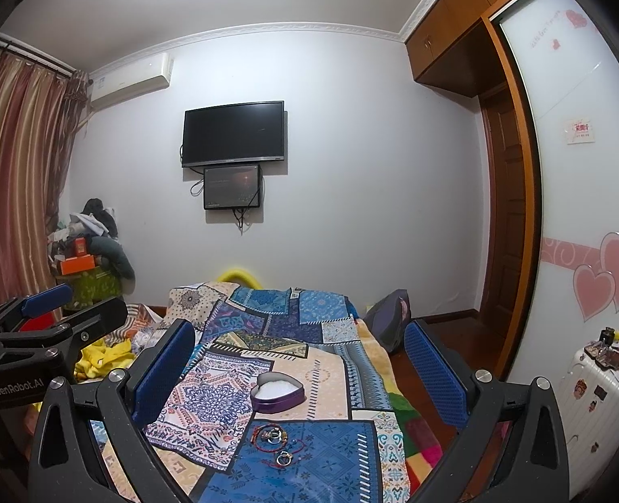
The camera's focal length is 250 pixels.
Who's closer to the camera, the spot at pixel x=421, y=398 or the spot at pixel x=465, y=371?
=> the spot at pixel x=465, y=371
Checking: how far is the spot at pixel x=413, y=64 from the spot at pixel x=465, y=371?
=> around 7.5ft
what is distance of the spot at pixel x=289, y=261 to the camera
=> around 5.7ft
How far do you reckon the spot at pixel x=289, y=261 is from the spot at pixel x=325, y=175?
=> around 2.1ft
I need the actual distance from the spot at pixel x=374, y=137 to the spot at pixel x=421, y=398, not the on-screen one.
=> around 5.6ft
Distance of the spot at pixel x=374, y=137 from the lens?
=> around 5.3ft
